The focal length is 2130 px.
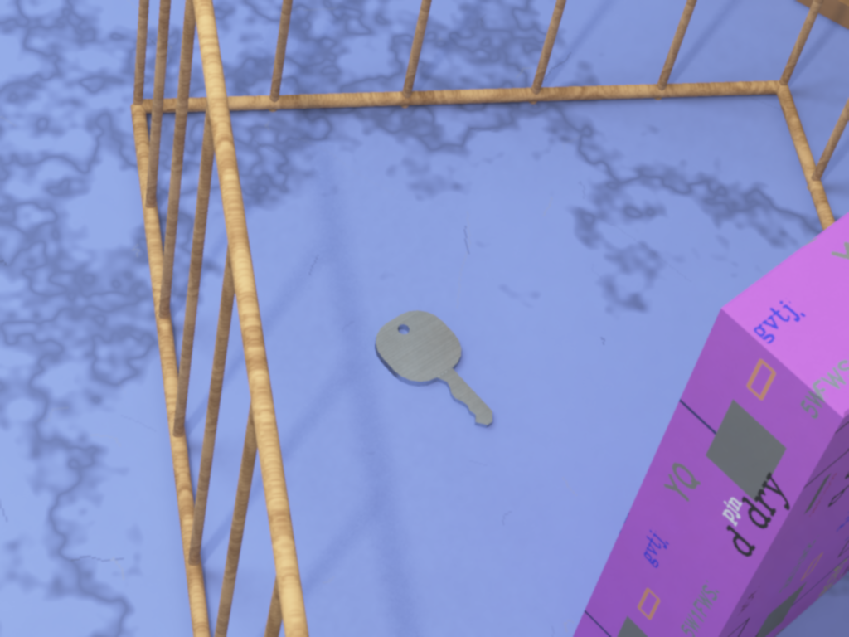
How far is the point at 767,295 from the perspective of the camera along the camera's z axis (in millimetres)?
513

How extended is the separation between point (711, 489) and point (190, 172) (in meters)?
0.261

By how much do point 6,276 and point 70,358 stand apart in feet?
0.127

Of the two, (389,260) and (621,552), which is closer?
(621,552)

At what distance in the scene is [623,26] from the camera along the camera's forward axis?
81.1 cm

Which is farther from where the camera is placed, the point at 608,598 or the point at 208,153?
the point at 608,598

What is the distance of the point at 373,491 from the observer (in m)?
0.676

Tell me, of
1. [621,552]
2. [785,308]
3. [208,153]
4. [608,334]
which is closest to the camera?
[785,308]

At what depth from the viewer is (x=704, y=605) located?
58.3 centimetres

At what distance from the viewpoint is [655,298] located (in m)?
0.738

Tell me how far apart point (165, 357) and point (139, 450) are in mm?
33

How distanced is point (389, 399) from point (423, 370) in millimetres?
15

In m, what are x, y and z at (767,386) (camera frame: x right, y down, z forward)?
(0.082, 0.016, 0.512)

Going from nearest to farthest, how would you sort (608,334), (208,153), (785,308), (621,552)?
(785,308), (208,153), (621,552), (608,334)

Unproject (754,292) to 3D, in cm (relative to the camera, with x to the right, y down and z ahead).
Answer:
(7.9, -0.6, 51.3)

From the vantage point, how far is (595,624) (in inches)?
24.97

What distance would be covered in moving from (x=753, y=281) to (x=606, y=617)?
0.170 metres

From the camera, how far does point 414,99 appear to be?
76.8cm

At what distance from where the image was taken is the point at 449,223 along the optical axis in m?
0.744

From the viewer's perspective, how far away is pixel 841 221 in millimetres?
530

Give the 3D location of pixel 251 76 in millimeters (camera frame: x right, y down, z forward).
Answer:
(-62, -87, 769)

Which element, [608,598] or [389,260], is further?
[389,260]

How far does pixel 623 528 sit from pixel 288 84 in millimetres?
249
